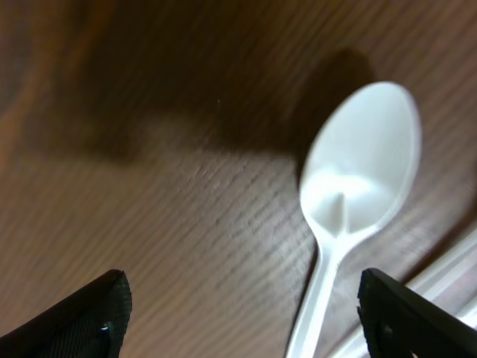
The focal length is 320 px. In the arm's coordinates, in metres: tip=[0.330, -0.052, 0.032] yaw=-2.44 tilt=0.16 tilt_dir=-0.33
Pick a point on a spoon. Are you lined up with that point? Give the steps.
Spoon: pixel (362, 162)
Where the gripper would land: (247, 227)
Error right in the image ~ 0.043 m
Error up in the image ~ 0.031 m
Image right, in the arm's axes = (cos(yaw), sin(yaw)) = (cos(-2.44), sin(-2.44)) = (-0.764, -0.645)
Image up, in the arm's axes = (-sin(yaw), cos(yaw)) = (0.645, -0.764)
Move = error right * image right + error up * image up = 0.043 * (-0.764, -0.645) + 0.031 * (0.645, -0.764) = (-0.013, -0.051) m
Goal = tip + move = (0.330, -0.052) + (-0.013, -0.051) = (0.317, -0.103) m
Distance to move = sqrt((-0.013)**2 + (-0.051)**2) = 0.053 m
Lined up (within 0.02 m)? 0.053 >= 0.02, so no
